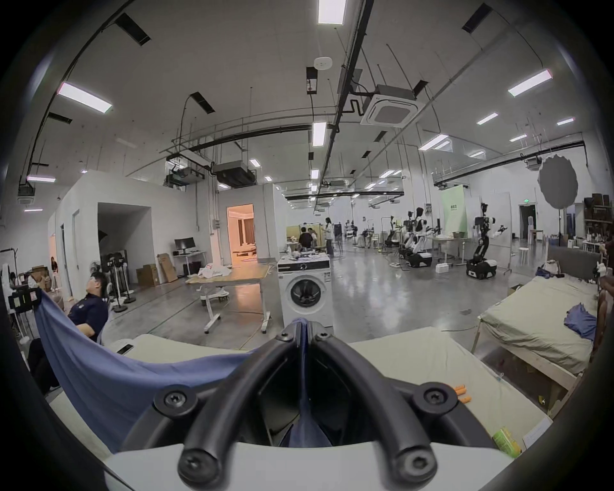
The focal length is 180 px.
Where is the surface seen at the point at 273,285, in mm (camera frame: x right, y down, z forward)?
(-776, 924, 4127)

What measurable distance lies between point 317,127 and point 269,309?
12.414 feet

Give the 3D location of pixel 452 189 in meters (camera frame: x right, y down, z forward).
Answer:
(4.109, -1.602, 3.918)

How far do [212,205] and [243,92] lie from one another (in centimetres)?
420.2

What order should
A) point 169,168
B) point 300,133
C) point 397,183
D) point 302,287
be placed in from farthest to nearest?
point 397,183 → point 300,133 → point 169,168 → point 302,287

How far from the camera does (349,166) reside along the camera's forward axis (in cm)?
846.0

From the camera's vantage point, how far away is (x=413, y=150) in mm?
5798

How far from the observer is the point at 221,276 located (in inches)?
80.34

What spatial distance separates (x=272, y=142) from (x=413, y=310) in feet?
25.949

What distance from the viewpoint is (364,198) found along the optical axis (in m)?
8.024

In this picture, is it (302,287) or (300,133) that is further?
(300,133)

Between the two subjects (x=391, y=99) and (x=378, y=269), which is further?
(x=378, y=269)

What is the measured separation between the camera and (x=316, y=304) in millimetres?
2054

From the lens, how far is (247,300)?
3.156 m

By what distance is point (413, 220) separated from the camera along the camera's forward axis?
4.478 metres

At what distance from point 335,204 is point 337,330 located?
6933mm

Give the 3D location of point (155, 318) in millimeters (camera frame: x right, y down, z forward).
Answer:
(-2529, 1208, 2187)

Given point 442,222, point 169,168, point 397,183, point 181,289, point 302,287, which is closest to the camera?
point 302,287

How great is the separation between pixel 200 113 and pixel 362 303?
22.663 feet

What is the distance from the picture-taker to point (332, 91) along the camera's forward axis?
416.8 centimetres

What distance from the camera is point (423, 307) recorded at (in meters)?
2.158

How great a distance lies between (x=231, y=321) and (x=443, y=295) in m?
3.278

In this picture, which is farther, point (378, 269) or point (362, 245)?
point (362, 245)
